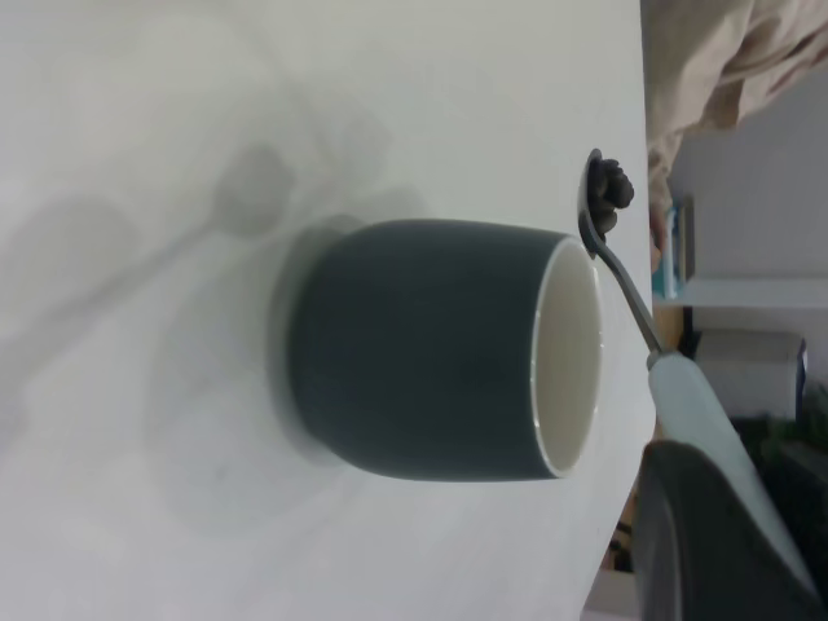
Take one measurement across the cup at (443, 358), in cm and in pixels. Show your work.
Actual size ≈ 8.8 cm
Edge pixels: (438, 479), (450, 221)
Size in the image = √((450 − 438)² + (479 − 221)²) = 258 px
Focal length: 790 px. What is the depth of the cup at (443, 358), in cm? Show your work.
Distance = focal length × actual size / size in the image = 790 × 8.8 / 258 = 26.9 cm
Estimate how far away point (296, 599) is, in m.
0.288
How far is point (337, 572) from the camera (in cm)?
31.0
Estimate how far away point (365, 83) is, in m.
0.321
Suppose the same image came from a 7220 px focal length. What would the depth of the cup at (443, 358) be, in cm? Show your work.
Distance = focal length × actual size / size in the image = 7220 × 8.8 / 258 = 246.3 cm
